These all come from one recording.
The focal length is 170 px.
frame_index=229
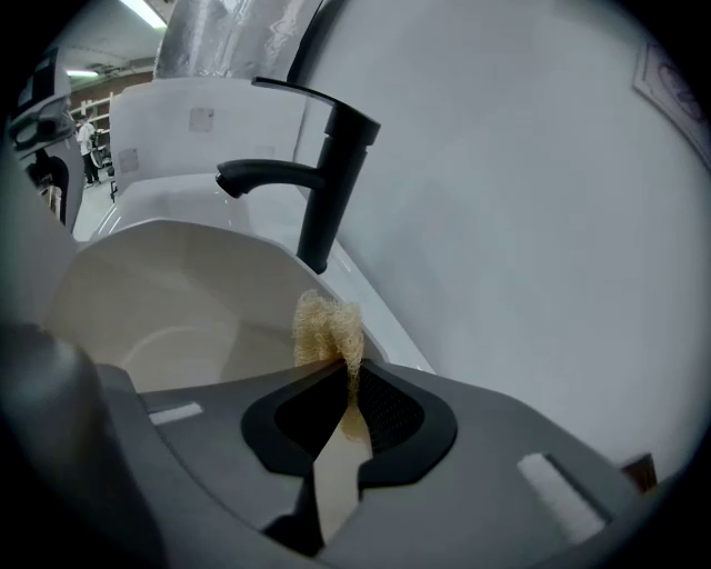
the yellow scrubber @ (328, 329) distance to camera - 11.3 centimeters.
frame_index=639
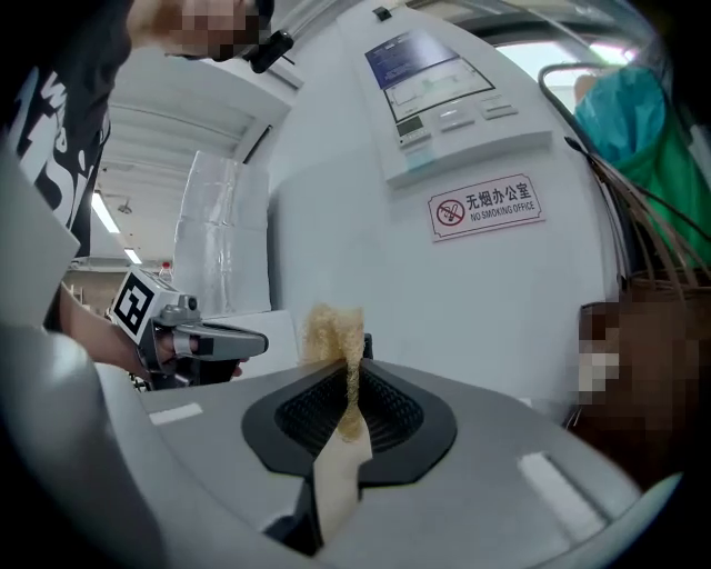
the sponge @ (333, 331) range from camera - 11.4 centimeters.
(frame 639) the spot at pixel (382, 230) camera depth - 44.4 centimeters.
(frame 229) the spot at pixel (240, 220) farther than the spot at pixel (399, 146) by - 7.3 centimeters.
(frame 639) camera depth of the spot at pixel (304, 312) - 61.9 centimeters.
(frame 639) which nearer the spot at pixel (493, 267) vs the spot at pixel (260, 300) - The spot at pixel (493, 267).
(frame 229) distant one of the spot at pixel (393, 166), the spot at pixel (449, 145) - The spot at pixel (393, 166).
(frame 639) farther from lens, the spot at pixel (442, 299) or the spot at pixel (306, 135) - The spot at pixel (306, 135).
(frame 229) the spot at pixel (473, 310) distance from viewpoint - 15.0 centimeters.
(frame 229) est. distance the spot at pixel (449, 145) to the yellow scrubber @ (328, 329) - 21.2 centimeters.
